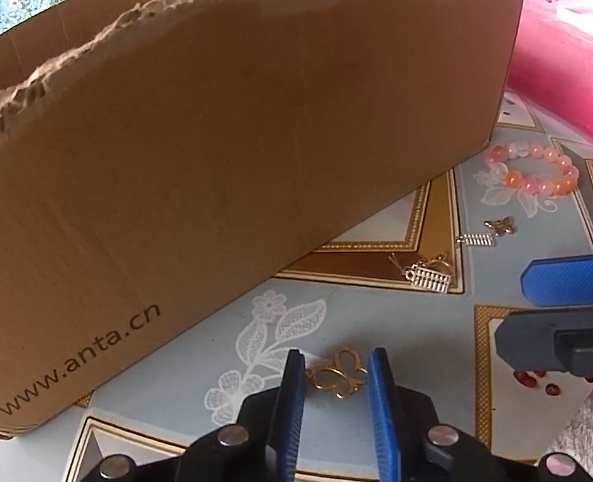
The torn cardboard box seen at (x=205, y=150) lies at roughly 10.1 cm from the camera.
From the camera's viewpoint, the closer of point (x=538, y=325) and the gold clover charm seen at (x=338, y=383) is point (x=538, y=325).
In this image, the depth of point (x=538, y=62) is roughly 27.6 cm.
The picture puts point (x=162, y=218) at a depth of 10.6 cm.
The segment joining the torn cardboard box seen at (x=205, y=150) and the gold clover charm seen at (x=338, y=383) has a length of 8.5 cm.
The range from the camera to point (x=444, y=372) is 12.0 cm.
